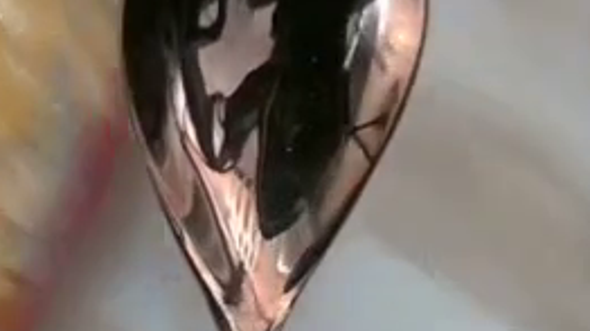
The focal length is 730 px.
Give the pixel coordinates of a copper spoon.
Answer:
[273, 57]

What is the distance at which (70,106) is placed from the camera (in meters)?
0.120

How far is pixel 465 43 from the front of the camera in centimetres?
17.4

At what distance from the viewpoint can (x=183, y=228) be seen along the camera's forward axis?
9.7cm

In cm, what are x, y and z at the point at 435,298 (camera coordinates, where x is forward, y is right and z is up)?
(16.0, 2.9, -2.9)

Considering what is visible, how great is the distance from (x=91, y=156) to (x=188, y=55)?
0.035 metres

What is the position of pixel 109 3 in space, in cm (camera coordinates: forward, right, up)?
(12.3, -3.1, 2.7)

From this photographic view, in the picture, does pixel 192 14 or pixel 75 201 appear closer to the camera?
pixel 192 14

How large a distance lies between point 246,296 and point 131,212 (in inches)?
2.60

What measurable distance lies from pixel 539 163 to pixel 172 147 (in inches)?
3.92

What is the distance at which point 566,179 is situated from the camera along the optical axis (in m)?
0.169

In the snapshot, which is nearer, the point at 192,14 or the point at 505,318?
the point at 192,14

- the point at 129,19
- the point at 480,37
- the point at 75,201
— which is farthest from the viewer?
the point at 480,37

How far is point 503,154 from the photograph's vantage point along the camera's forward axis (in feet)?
0.554

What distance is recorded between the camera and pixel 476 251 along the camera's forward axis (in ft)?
0.535

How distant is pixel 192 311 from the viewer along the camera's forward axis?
15.3cm

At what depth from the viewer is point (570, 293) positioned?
0.163 meters

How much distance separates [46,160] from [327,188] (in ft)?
0.162
